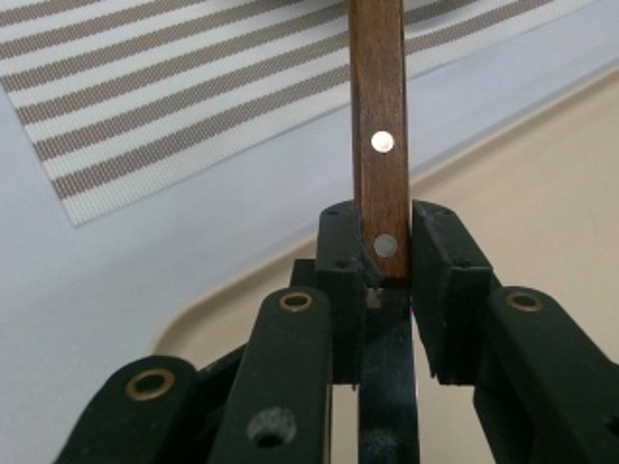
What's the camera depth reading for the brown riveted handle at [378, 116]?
4.0 in

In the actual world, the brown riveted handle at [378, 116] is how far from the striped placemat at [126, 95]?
6.5 in

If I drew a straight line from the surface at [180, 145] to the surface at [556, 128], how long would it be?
8.0 in

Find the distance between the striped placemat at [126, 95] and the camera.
8.5 in

